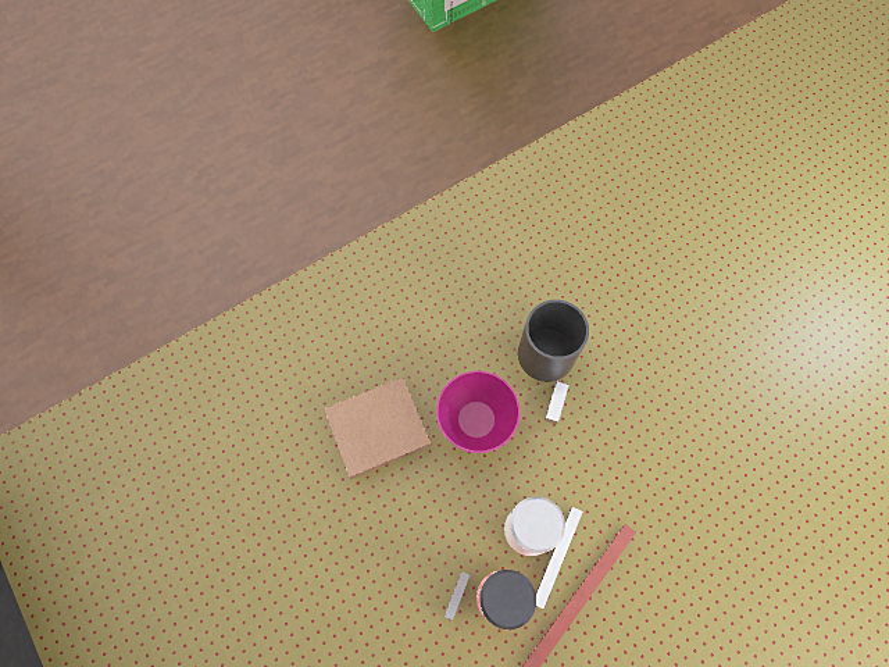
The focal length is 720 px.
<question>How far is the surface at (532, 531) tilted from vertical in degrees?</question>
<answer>90 degrees</answer>
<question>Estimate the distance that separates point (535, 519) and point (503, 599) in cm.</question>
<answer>11.2 centimeters</answer>
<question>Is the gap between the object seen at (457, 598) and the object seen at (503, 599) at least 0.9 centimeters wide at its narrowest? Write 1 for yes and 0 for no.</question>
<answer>1</answer>
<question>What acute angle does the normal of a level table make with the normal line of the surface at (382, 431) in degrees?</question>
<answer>0 degrees</answer>
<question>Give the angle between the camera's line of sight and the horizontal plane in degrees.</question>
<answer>71 degrees</answer>
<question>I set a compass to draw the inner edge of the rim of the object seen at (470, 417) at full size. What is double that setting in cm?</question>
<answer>11.8 centimeters</answer>
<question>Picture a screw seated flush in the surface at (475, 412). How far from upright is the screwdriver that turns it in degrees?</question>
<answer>0 degrees</answer>
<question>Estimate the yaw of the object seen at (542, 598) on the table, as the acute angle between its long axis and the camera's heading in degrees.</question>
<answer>26 degrees</answer>
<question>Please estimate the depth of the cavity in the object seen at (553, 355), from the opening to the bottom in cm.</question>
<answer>11.5 centimeters</answer>
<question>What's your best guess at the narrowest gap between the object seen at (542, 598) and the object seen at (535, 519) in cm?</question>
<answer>0.7 centimeters</answer>
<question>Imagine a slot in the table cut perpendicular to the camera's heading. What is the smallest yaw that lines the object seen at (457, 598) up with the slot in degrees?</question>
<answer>67 degrees</answer>
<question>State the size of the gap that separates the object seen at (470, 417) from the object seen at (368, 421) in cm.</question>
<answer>3.1 centimeters</answer>
